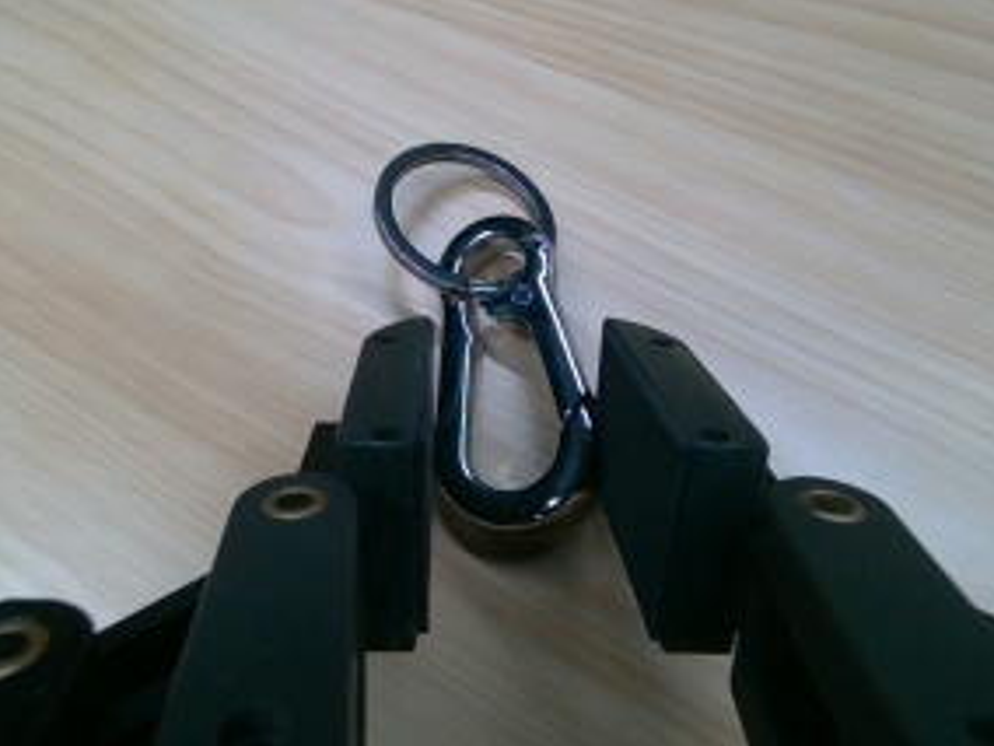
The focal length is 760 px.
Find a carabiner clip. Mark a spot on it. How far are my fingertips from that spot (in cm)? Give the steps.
Where the fingertips would meet: pixel (513, 415), depth ≈ 11.2 cm
Carabiner clip: pixel (519, 299), depth ≈ 10.1 cm
Forward = object depth - fingertip depth = 10.1 - 11.2 = -1.1 cm
Right of the fingertips ≈ 0.0 cm
Down from the fingertips ≈ -1.6 cm
Distance = sqrt(forward^2 + right^2 + down^2) = sqrt((-1.1)^2 + 0.0^2 + (-1.6)^2) = 1.9 cm
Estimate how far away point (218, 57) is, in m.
0.146
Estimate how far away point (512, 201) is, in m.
0.129
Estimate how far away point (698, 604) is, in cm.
7.6
